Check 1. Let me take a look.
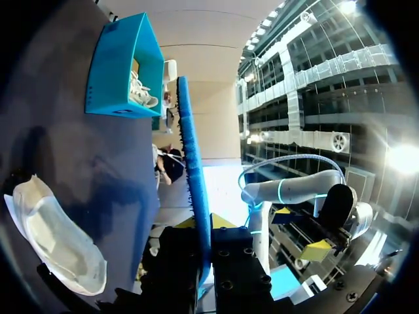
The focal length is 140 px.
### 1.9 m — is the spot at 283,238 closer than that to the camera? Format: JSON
{"result": false}

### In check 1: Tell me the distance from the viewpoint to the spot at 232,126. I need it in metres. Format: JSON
{"result_m": 2.43}

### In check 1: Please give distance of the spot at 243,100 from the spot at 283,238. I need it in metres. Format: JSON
{"result_m": 6.81}

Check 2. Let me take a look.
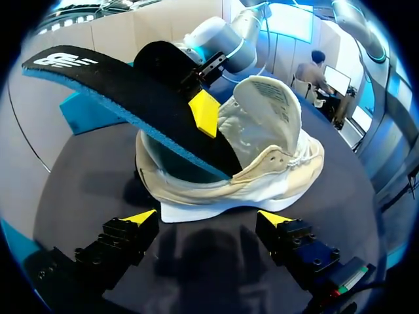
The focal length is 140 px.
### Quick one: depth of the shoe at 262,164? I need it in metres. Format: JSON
{"result_m": 0.11}

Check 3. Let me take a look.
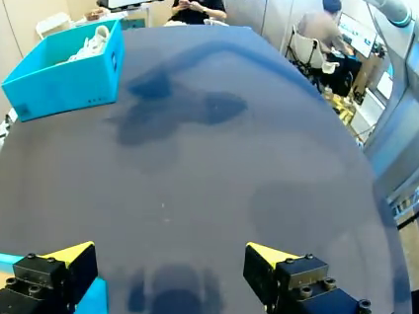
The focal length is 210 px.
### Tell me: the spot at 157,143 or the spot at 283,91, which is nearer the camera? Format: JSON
{"result": "spot at 157,143"}

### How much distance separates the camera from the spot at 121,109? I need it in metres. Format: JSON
{"result_m": 0.46}

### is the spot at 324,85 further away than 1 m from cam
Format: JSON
{"result": true}

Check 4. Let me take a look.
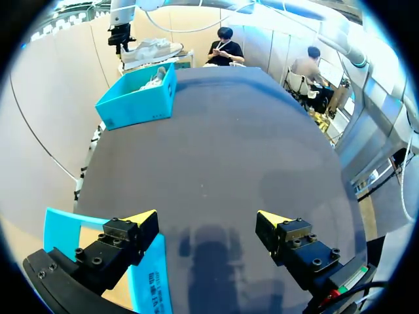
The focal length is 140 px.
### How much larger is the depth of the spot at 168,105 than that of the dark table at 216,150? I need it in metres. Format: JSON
{"result_m": 0.07}

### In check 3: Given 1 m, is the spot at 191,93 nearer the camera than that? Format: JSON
{"result": true}

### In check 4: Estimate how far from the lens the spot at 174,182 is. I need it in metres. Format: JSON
{"result_m": 0.35}

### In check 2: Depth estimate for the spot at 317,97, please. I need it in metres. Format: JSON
{"result_m": 1.35}

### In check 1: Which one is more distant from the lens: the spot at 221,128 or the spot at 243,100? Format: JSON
{"result": "spot at 243,100"}

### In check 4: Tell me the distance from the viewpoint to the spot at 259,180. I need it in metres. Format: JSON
{"result_m": 0.34}

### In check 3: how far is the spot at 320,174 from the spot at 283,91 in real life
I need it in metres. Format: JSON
{"result_m": 0.29}

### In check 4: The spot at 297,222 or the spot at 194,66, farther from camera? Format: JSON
{"result": "spot at 194,66"}

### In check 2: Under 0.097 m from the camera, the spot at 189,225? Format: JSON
{"result": false}

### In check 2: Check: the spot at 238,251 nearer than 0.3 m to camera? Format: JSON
{"result": true}

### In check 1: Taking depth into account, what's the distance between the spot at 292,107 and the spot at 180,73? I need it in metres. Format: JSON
{"result_m": 3.85}

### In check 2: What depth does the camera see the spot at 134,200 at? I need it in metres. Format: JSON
{"result_m": 0.19}

